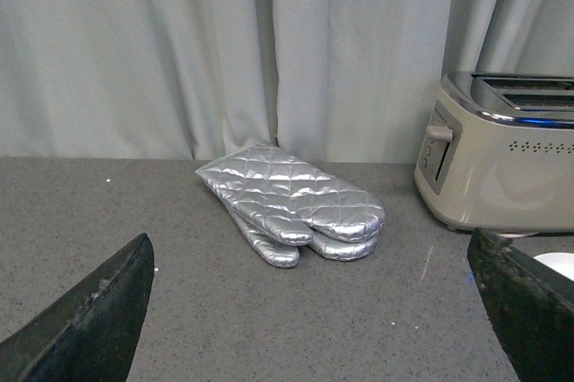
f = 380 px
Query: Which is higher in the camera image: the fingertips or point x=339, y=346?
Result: The fingertips.
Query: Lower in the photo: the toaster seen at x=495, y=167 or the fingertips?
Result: The fingertips.
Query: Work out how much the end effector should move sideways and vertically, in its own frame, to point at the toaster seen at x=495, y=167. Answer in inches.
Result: 10.5 inches right, 6.2 inches down.
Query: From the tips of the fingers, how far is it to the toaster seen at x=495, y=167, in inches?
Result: 17.6 inches.
